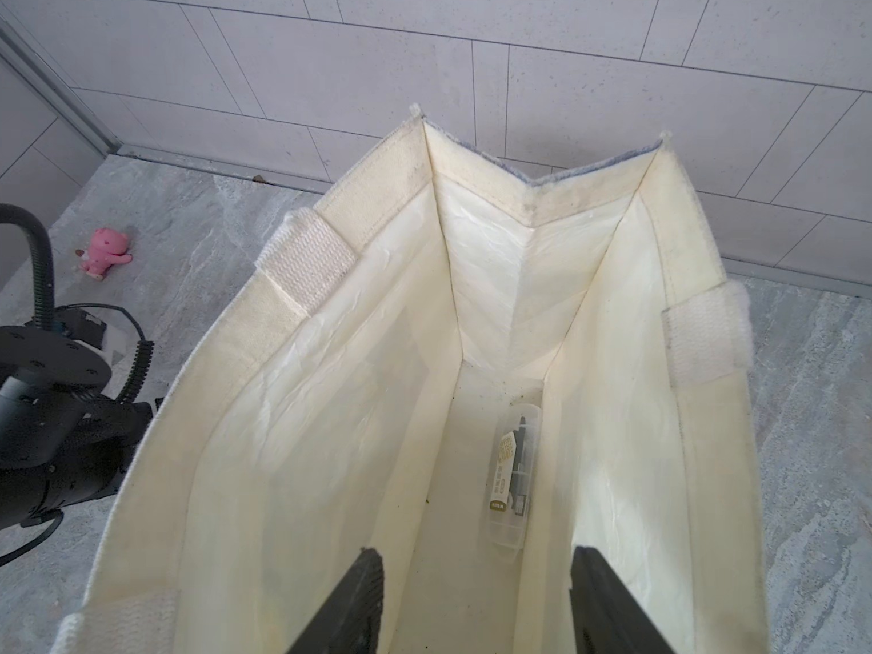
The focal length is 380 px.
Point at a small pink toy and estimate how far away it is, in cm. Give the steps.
Pixel: (108, 245)
Endpoints: (98, 279), (118, 232)
Apparent size = √((118 - 98)² + (279 - 232)²) = 51 px
Actual size ≈ 6.5 cm
Depth = focal length × actual size / apparent size = 380 × 6.5 / 51 = 48.4 cm
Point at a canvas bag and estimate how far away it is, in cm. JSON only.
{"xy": [463, 288], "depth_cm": 30.5}
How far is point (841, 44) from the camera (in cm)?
30.0
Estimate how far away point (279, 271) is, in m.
0.17
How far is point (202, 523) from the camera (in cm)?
16.6
